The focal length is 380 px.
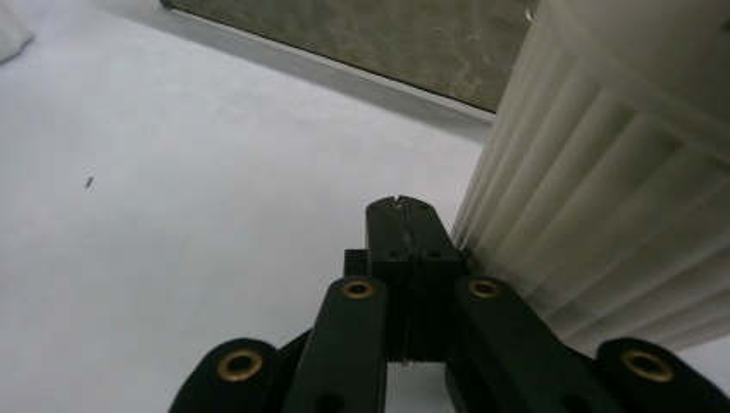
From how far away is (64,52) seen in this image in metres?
0.230

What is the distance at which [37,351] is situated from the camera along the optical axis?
0.432ft

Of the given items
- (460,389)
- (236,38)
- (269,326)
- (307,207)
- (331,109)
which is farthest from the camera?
(236,38)

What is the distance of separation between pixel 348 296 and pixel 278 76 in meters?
0.178

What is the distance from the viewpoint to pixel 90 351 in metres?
0.132

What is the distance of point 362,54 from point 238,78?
7.3cm

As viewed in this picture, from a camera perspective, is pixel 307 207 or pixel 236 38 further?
pixel 236 38

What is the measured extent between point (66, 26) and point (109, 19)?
0.086 feet

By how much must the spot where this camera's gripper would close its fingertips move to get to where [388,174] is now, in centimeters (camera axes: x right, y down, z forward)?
(0.2, -2.1, 6.2)

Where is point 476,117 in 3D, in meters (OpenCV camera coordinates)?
(0.058, -0.046, 0.195)

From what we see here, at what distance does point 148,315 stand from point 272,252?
0.050 m

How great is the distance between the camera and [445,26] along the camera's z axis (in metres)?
0.167

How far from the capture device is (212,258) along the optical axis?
15.2 centimetres

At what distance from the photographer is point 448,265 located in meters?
0.079

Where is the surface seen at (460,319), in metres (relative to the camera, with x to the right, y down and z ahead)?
(0.018, 0.021, 0.068)

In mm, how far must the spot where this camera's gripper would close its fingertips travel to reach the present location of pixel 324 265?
48

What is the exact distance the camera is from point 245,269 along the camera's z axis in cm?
14.9

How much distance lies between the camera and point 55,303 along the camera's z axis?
0.141 metres

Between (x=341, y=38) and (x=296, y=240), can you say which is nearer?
(x=296, y=240)

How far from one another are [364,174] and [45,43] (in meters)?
0.227

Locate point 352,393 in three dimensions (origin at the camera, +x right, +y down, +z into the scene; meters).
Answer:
(-0.002, 0.025, 0.050)

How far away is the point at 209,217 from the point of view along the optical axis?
0.534 feet

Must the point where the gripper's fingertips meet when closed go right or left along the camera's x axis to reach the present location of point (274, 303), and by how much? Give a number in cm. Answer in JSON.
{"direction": "left", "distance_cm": 4.3}

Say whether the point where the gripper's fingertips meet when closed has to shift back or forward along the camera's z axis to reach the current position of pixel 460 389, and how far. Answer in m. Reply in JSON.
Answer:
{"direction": "back", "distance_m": 0.043}

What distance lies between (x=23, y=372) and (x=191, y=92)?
146mm

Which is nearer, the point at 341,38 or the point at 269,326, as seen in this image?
the point at 269,326

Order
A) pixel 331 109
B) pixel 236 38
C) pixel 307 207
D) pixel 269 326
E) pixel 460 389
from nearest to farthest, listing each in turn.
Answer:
pixel 460 389, pixel 269 326, pixel 307 207, pixel 331 109, pixel 236 38
